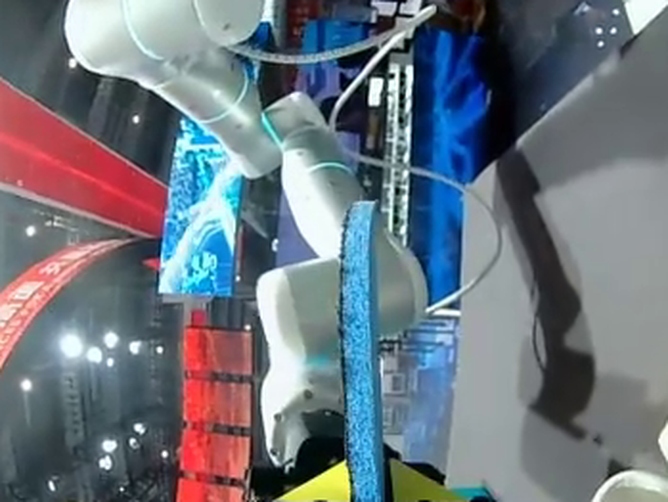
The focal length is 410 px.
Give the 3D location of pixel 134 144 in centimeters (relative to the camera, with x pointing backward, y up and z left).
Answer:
(-514.8, 157.9, 283.9)

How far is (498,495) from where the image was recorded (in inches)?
21.23

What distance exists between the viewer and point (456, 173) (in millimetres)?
2391

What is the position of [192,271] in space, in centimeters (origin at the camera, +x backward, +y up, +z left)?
(-241.6, -10.1, 88.2)

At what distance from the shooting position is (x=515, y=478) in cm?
48.9

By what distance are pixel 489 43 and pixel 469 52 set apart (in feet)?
1.79

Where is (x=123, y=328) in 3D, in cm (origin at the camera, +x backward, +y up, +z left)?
(-497.5, -93.7, 292.5)

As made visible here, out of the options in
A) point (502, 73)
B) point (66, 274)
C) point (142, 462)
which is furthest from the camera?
point (142, 462)

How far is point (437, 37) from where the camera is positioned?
2594 mm

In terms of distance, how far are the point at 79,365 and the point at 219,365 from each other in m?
1.97

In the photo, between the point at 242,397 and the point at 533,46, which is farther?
the point at 242,397

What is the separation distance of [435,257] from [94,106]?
457.3 centimetres

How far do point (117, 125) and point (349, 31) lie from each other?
3.67 m

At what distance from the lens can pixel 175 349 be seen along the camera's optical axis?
5399 mm

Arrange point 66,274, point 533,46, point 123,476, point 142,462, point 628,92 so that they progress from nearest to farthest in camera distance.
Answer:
point 628,92 < point 533,46 < point 66,274 < point 123,476 < point 142,462

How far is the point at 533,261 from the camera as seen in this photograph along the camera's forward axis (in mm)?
536

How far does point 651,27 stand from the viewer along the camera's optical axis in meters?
0.26

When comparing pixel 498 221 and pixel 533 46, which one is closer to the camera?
pixel 498 221

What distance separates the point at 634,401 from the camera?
0.894 feet

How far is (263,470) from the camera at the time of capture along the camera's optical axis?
22.8 centimetres

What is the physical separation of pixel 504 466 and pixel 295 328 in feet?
1.43

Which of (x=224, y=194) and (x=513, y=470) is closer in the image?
(x=513, y=470)

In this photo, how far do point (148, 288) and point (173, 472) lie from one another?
273.2 centimetres
